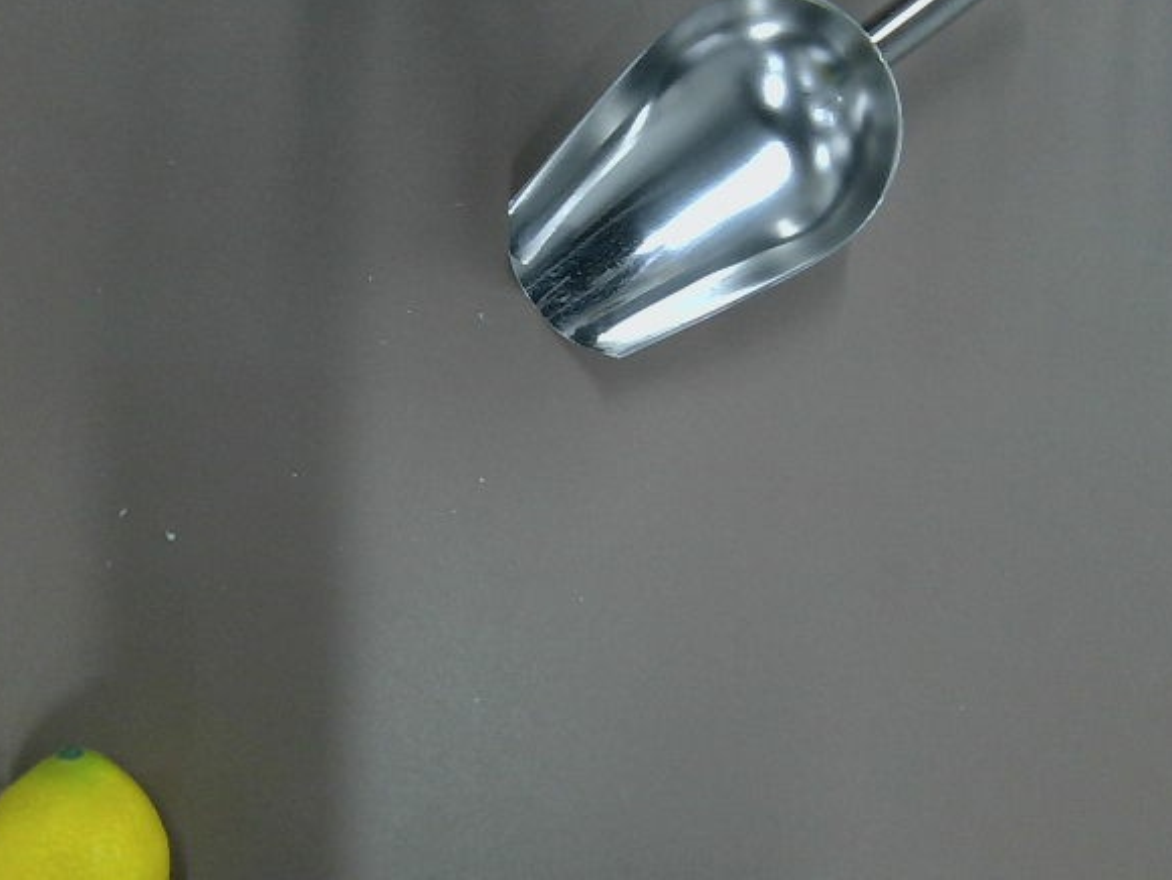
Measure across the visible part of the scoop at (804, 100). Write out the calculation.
True size ≈ 8.8 cm
Edges: (708, 4), (888, 184)
Size in pixels = √((888 − 708)² + (184 − 4)²) = 255 px
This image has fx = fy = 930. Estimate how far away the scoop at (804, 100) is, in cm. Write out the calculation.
Distance from the camera = focal length × true size / size in pixels = 930 × 8.8 / 255 = 32.1 cm
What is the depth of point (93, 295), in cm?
34.5
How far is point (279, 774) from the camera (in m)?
0.360
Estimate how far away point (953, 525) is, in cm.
37.8
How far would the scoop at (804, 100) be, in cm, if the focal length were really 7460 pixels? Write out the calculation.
Distance from the camera = focal length × true size / size in pixels = 7460 × 8.8 / 255 = 257.4 cm
